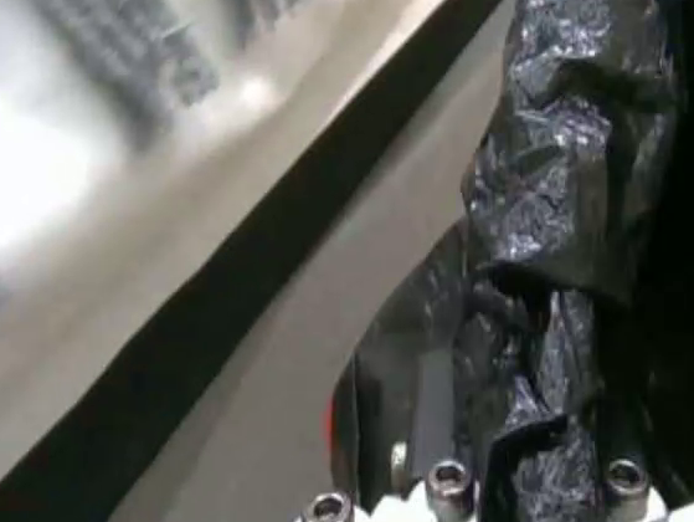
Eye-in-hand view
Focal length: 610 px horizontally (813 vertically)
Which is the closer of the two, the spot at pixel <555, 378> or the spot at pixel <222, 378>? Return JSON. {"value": "spot at pixel <555, 378>"}
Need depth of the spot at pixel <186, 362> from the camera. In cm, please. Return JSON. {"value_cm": 35.2}
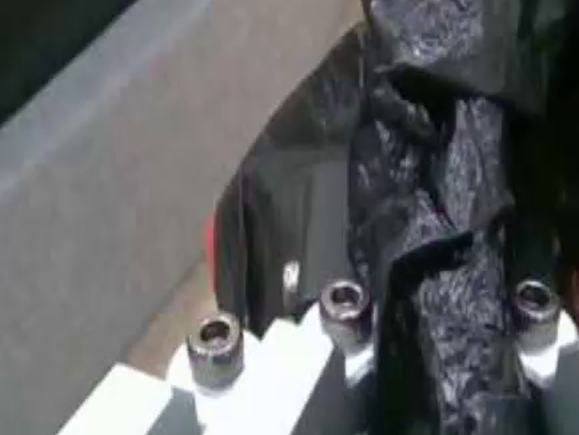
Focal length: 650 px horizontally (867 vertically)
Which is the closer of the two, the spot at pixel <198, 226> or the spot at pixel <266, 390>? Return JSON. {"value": "spot at pixel <266, 390>"}
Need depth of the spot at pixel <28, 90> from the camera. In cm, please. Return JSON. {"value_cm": 40.2}
